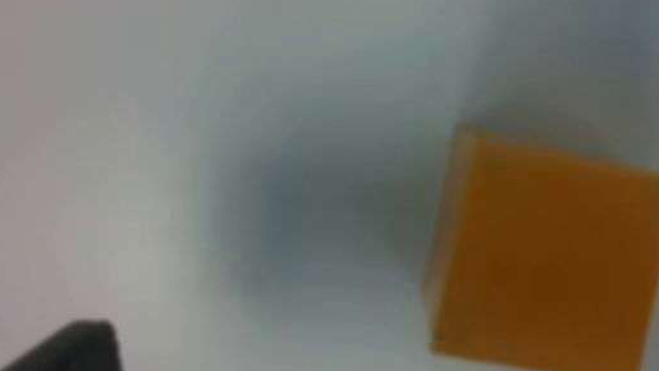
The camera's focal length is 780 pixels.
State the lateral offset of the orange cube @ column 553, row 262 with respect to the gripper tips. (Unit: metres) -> 0.025 right
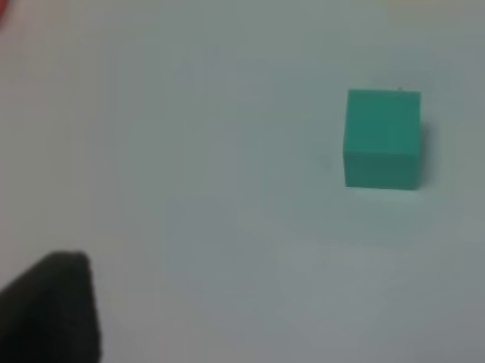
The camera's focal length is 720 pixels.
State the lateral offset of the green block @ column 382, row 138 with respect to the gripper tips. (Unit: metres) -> 0.042 right
